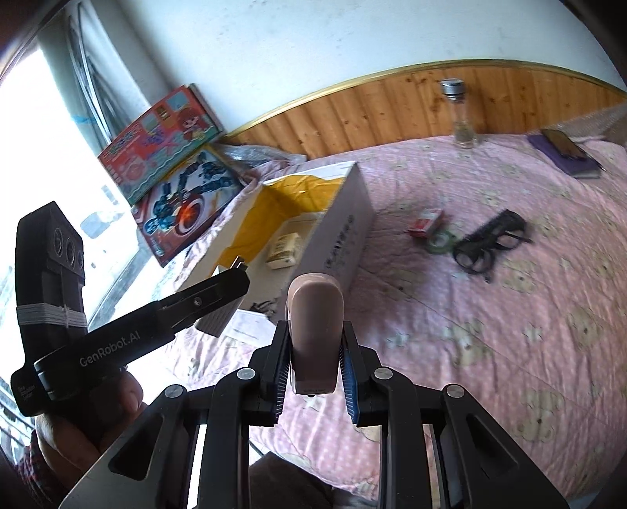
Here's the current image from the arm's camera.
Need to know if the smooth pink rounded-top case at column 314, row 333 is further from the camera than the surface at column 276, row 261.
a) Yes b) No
b) No
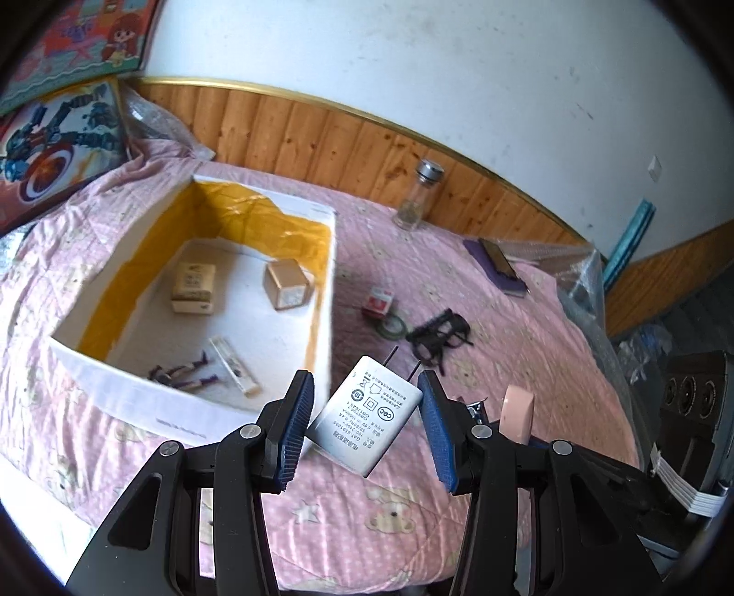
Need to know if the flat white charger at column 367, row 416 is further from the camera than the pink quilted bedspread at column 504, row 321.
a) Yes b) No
b) No
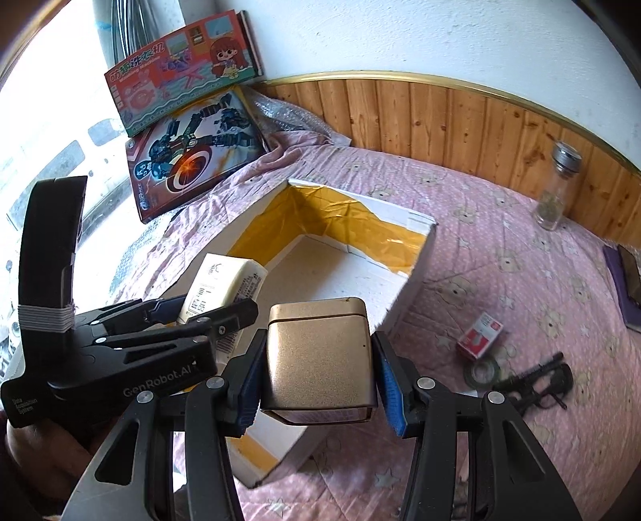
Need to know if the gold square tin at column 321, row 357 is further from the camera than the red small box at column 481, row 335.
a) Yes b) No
b) No
